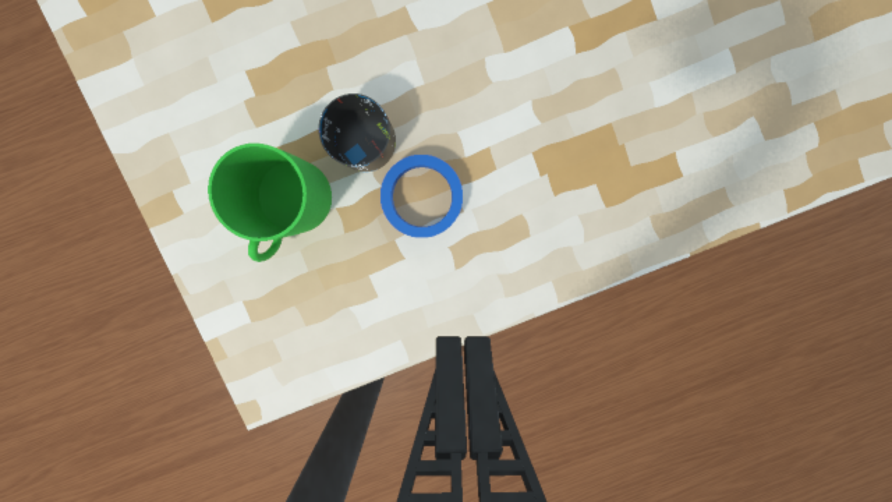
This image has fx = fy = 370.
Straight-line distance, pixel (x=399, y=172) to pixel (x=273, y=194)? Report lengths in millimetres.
165 mm
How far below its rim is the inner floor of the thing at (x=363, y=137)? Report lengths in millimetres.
59 mm
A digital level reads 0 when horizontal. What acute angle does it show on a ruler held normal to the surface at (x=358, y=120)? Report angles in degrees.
90 deg
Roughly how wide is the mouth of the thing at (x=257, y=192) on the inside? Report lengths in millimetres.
92 mm
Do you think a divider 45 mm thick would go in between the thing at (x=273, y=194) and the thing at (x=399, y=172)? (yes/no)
Yes
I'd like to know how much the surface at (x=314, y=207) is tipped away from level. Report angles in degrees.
89 deg
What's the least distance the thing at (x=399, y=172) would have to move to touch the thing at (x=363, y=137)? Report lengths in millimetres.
11 mm
